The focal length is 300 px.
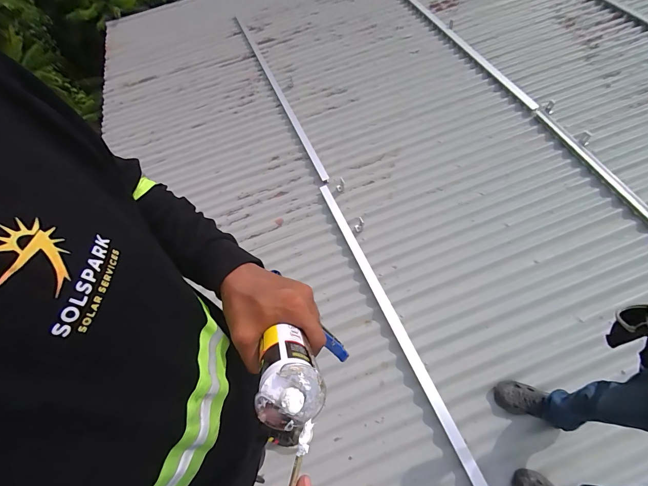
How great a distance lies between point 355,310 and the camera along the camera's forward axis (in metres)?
1.437

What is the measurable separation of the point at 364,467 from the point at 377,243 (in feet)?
3.144

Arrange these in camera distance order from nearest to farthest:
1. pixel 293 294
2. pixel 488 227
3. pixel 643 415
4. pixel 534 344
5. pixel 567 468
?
pixel 293 294, pixel 643 415, pixel 567 468, pixel 534 344, pixel 488 227

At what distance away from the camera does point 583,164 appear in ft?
5.132

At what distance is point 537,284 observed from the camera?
1331 millimetres

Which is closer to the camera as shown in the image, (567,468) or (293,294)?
(293,294)

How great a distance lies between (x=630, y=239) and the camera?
53.23 inches

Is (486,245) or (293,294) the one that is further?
(486,245)

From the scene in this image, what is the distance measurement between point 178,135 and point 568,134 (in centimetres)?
271.0

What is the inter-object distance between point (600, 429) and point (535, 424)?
0.212 m

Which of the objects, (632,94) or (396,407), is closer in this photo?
(396,407)

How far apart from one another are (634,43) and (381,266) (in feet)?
7.045

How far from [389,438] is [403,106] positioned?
1982 mm

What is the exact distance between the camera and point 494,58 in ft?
7.271

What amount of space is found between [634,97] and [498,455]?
2.064 metres

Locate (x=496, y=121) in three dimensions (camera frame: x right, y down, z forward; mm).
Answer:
(1046, -734, 1811)

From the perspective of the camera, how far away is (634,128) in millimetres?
1578

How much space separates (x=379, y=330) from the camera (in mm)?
1364

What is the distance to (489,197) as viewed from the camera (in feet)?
5.180

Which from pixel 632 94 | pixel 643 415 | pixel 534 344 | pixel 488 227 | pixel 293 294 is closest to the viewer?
pixel 293 294

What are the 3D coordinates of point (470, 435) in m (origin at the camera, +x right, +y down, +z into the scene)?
(0.564, 0.736, 1.149)

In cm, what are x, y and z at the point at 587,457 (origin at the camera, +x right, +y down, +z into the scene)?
(91.3, 74.0, 102.8)

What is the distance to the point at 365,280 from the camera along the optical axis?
1482 millimetres
